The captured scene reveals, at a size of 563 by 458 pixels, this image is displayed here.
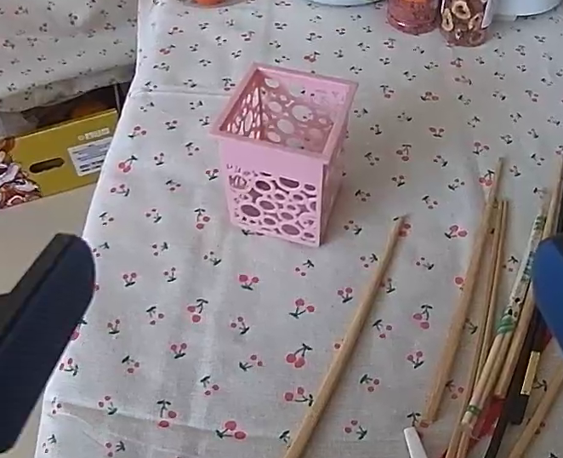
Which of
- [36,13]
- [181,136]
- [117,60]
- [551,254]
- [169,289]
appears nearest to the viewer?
[551,254]

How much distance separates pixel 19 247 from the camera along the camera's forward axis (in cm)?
74.7

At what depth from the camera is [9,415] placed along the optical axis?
0.079 metres

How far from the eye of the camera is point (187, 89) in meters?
0.477

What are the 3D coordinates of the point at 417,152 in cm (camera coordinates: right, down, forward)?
(11.5, -6.3, 43.2)

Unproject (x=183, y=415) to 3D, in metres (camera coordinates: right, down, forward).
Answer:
(-0.060, 0.118, 0.308)

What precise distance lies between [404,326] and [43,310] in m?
0.284

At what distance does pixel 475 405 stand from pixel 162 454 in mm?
185

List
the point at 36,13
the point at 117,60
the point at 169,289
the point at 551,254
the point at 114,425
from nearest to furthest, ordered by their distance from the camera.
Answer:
the point at 551,254 → the point at 114,425 → the point at 169,289 → the point at 36,13 → the point at 117,60

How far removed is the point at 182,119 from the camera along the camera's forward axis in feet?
1.499

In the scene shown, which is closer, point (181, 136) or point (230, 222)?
point (230, 222)

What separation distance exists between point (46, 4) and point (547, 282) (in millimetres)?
710

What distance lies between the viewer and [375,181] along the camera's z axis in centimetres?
41.5

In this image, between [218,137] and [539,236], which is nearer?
[218,137]

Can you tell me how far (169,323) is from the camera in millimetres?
347

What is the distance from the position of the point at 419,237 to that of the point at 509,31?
1.033ft

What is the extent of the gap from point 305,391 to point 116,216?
196mm

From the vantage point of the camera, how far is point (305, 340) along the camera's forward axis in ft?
1.114

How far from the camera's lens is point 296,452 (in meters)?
0.291

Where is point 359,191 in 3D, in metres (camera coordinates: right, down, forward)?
(0.061, -0.029, 0.412)

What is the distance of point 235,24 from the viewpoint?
538mm

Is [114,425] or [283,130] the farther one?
[283,130]

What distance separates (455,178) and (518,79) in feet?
0.529
